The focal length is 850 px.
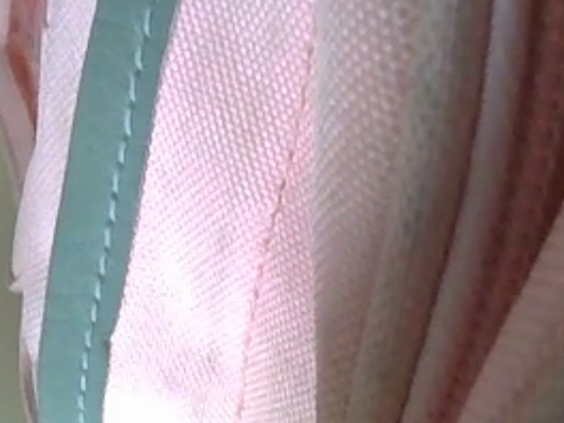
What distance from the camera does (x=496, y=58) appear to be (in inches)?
2.60

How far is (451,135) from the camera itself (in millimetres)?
68

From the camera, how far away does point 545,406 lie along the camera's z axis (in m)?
0.05

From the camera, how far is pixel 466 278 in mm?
68

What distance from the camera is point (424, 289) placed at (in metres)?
0.07
